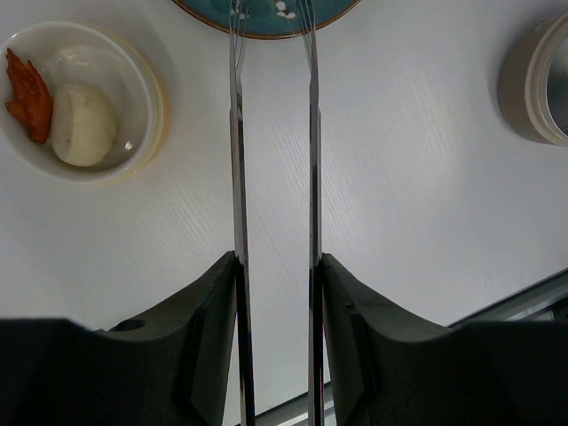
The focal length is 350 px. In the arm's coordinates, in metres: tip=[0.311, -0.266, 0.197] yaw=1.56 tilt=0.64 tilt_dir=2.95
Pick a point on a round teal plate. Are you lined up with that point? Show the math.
Round teal plate: at (266, 19)
Spot straight below the gripper: (256, 189)
Error right in the image ≈ 0.006 m
Error up in the image ≈ 0.139 m
Image right, in the arm's axes = (cos(yaw), sin(yaw)) = (cos(1.56), sin(1.56)) = (0.011, 1.000)
Image up, in the arm's axes = (-sin(yaw), cos(yaw)) = (-1.000, 0.011)
Move = error right · image right + error up · image up = 0.006 · (0.011, 1.000) + 0.139 · (-1.000, 0.011) = (-0.139, 0.008) m
New position = tip + move = (0.311, -0.266) + (-0.139, 0.008) = (0.172, -0.258) m
Length of the move = √((-0.139)² + 0.008²) = 0.139 m
Lined up (within 0.02 m)? 0.139 ≥ 0.02, so no
